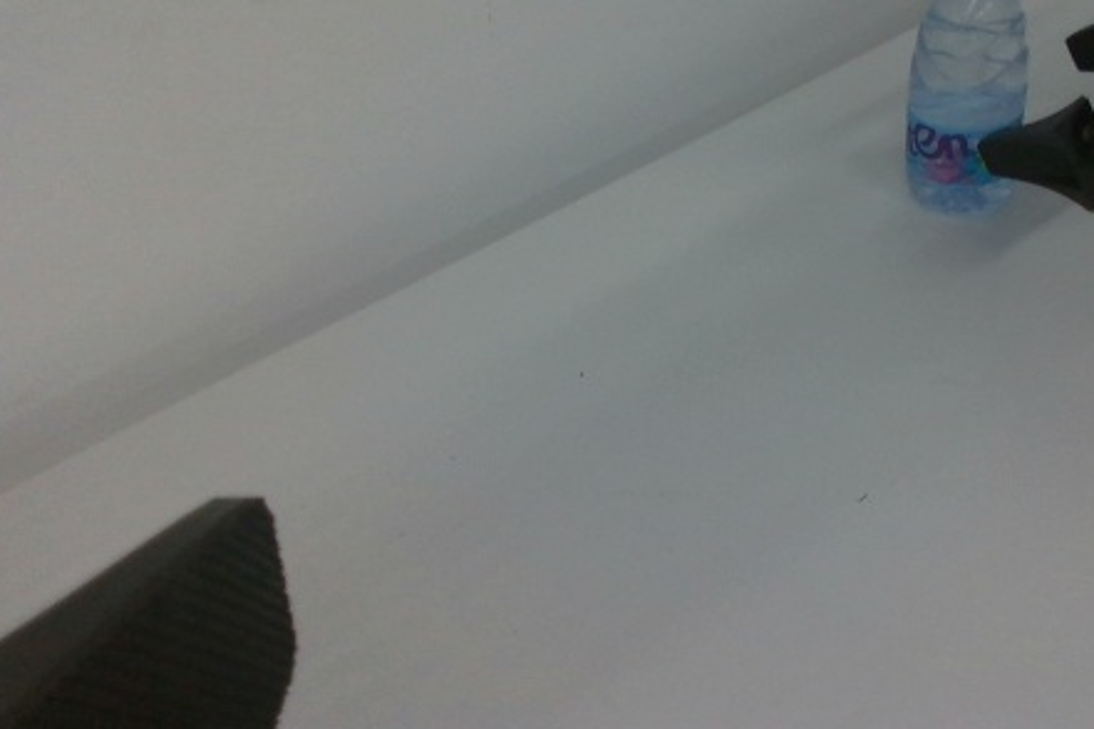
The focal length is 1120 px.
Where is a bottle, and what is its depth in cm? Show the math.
Position in the image: (968, 58)
Endpoints: (913, 64), (1024, 69)
Apparent span = sqrt((1024 - 913)**2 + (69 - 64)**2) = 111 px
Physical span ~ 6.0 cm
Depth = focal length * physical span / apparent span = 1120 * 6.0 / 111 = 60.5 cm
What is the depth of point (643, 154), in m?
0.798
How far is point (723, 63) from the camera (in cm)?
80.3
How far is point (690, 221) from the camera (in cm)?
68.9
